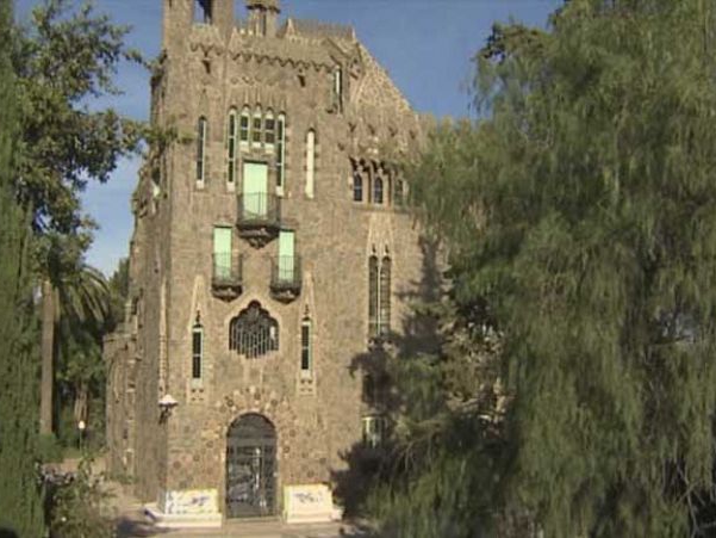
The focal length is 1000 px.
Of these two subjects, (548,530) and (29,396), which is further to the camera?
(29,396)

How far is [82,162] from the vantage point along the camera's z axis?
61.5ft

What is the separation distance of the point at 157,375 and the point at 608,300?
19865mm

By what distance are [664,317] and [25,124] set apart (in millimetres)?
11327

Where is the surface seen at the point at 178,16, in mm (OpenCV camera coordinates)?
(-5291, -7430, 29155)

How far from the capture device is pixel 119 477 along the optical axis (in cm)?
3098

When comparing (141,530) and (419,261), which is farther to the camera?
(419,261)

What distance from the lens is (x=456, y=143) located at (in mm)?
13188

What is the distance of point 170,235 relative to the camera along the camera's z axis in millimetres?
28200

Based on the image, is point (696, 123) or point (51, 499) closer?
point (696, 123)

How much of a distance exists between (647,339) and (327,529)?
18.3m

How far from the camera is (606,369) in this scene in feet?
33.9

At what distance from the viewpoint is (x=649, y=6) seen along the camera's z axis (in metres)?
11.4

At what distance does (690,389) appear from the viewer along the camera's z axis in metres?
10.1

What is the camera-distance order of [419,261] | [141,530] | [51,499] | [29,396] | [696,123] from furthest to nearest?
[419,261], [141,530], [51,499], [29,396], [696,123]

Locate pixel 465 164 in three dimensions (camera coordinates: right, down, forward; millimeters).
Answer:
(1355, -1327, 12689)

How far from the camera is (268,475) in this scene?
28.8m

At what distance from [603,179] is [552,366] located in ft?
6.83

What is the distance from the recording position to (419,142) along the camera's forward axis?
3196 centimetres

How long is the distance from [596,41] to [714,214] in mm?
2496

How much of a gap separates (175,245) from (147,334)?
3.84m

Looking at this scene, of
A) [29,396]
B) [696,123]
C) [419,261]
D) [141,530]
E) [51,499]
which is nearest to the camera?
[696,123]

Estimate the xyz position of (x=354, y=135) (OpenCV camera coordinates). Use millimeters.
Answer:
(-115, -4182, 31286)
